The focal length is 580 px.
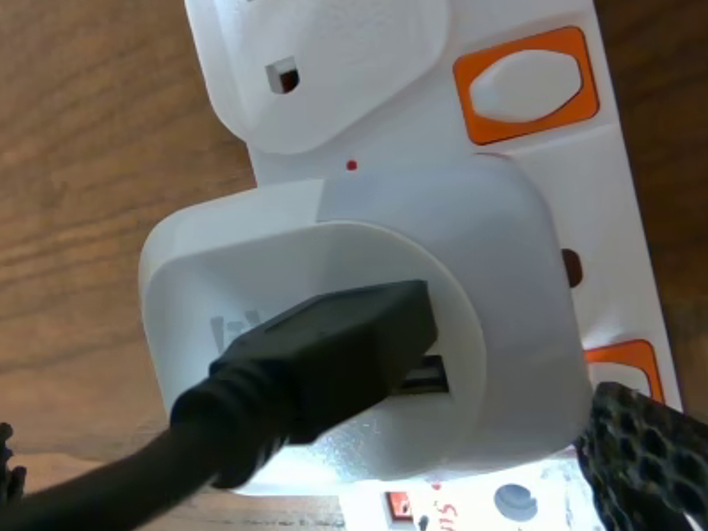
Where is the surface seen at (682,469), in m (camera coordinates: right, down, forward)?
(0.041, 0.026, 0.079)

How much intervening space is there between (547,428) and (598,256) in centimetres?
3.6

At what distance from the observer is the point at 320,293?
7.9 cm

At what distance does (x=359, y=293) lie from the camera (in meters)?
0.074

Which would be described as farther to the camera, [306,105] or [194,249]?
[306,105]

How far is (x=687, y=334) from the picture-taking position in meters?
0.122

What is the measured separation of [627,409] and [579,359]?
0.063 ft

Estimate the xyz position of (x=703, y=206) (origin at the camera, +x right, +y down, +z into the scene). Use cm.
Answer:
(6.4, -1.1, 11.6)

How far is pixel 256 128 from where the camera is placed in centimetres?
10.9

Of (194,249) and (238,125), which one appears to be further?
(238,125)

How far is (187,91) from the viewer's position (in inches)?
5.73

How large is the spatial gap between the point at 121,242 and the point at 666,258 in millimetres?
135

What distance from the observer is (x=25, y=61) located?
0.160 metres

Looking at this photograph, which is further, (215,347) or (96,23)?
(96,23)

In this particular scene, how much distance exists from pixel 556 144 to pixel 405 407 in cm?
5.2

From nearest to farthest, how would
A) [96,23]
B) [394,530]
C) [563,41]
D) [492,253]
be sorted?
[492,253], [563,41], [394,530], [96,23]

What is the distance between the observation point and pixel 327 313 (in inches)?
2.58

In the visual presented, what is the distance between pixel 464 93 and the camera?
10.0 centimetres

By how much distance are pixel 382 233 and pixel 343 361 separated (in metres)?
0.026

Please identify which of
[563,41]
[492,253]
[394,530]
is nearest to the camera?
[492,253]

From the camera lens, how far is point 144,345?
16.6 centimetres

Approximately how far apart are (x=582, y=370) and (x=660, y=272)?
1.98 inches

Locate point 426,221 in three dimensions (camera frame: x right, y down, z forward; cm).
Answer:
(0.9, -0.6, 7.6)
